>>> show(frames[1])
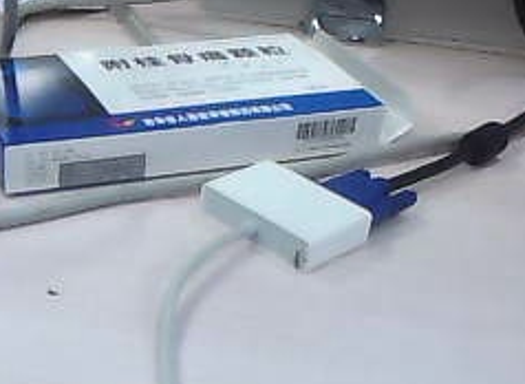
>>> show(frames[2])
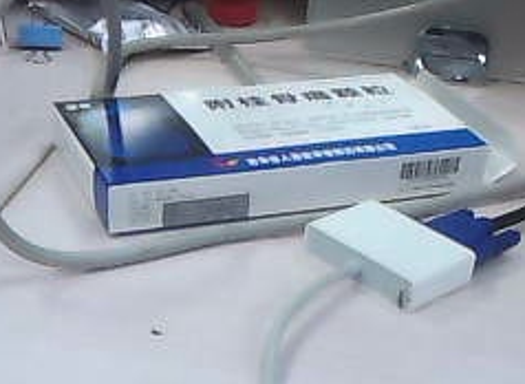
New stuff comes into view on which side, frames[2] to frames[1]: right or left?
right

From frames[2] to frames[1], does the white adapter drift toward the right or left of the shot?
left

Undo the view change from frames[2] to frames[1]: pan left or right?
left

